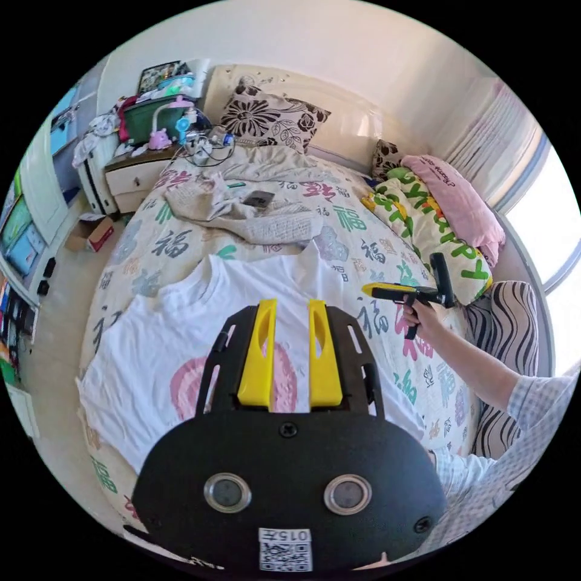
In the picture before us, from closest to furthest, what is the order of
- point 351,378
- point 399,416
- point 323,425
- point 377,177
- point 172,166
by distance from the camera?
point 323,425
point 351,378
point 399,416
point 172,166
point 377,177

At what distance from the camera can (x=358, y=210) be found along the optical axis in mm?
683

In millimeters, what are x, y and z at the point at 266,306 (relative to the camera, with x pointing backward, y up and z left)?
(-111, -7, 18)

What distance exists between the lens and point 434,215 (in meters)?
0.642

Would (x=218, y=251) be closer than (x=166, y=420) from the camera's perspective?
No

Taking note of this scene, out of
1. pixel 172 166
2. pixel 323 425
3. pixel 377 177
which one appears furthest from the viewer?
pixel 377 177

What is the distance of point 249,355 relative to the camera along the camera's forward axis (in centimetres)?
7.8

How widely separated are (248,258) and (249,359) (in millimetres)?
360

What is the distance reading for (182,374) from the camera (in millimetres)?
249

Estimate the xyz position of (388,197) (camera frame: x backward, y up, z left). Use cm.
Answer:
(-75.8, 54.0, -52.1)

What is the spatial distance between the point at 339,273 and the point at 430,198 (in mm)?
841

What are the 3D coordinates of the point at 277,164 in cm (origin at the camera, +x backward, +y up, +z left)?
(-63.0, 58.8, 7.2)

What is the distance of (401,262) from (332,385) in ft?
2.299

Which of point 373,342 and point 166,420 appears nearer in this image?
point 166,420

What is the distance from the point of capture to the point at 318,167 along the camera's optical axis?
0.728 m

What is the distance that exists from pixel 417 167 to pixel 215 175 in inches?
45.58

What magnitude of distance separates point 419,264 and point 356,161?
100.0 cm

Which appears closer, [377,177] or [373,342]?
[373,342]

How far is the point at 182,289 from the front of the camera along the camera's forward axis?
0.312 m

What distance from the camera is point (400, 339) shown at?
41.6 cm

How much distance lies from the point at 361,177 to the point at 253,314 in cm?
134.0

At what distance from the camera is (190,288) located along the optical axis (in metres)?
0.318

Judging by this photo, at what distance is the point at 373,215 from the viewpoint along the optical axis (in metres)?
0.716
